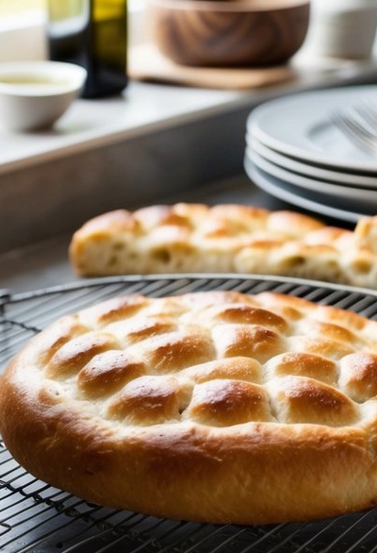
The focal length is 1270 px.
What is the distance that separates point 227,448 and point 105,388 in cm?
11

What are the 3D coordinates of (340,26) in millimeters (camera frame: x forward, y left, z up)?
(1866, -226, 371)

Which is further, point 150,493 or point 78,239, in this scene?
point 78,239

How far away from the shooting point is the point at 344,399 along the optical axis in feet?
2.58

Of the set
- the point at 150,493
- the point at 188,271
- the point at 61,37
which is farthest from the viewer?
the point at 61,37

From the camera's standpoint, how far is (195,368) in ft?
2.69

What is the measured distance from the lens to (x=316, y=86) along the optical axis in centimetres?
178

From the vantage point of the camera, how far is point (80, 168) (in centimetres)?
149

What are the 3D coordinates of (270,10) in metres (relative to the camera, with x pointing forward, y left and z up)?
(1.68, -0.11, 0.35)

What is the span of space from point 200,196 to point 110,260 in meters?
0.37

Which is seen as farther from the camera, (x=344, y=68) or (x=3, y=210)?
(x=344, y=68)

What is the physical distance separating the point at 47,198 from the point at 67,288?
0.37 meters

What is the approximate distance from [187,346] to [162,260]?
442 mm

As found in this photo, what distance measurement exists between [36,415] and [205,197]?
0.87 m

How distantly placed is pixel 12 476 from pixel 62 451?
0.12 meters

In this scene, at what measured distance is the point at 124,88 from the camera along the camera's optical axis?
66.1 inches

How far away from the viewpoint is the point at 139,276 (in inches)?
47.6

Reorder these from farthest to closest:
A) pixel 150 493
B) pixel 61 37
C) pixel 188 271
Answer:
pixel 61 37 > pixel 188 271 > pixel 150 493

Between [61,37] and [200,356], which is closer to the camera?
[200,356]

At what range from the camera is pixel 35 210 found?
1.44m

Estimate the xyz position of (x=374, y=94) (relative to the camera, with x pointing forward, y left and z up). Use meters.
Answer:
(1.66, -0.25, 0.24)

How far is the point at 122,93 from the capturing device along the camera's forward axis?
1.68 m

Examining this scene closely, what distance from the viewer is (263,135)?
145 centimetres
